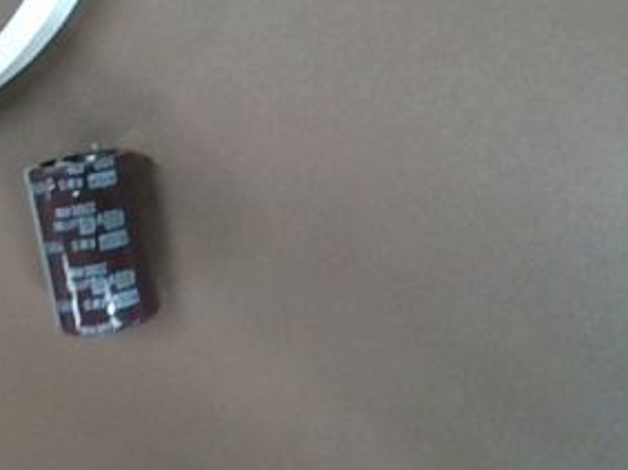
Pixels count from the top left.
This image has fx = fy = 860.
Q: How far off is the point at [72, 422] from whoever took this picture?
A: Around 26.3 centimetres
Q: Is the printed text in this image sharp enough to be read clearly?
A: No, the image is blurry and low in resolution, so the printed text is not clearly legible.
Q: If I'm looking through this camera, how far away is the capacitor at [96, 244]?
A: Around 21.9 centimetres
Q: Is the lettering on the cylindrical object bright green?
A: No, it is whitish or pale grey.
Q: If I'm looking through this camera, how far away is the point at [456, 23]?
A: Around 23.6 centimetres
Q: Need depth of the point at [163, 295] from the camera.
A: Around 25.3 centimetres
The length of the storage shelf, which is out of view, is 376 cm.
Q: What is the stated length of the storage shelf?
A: The stated length of the storage shelf is 376 cm.
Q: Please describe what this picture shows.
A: A dark brown cylindrical capacitor with pale printed markings lies on a plain brownish surface, with part of a curved, light-coloured object visible in the upper left corner.
